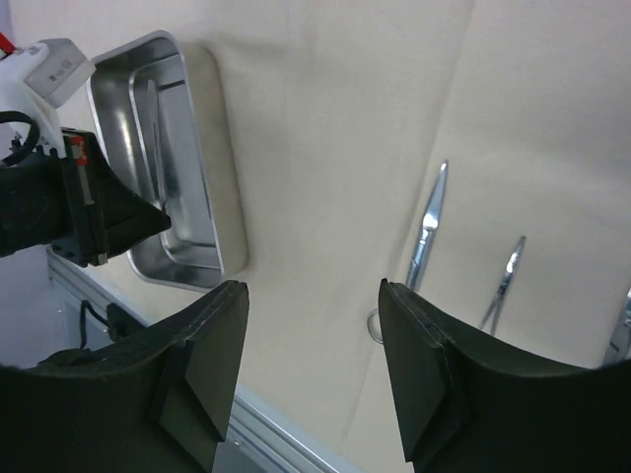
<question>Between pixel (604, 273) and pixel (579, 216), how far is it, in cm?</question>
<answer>They're about 3.7 cm apart.</answer>
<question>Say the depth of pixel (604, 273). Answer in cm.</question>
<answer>I'd estimate 22.6 cm.</answer>
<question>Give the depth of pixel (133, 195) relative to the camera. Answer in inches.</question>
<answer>The depth is 13.1 in.</answer>
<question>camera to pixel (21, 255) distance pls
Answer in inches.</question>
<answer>Pixel (21, 255) sits about 26.5 in away.</answer>
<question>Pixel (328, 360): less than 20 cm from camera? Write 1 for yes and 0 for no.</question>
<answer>0</answer>
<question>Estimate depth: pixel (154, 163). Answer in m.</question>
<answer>Around 0.440 m.</answer>
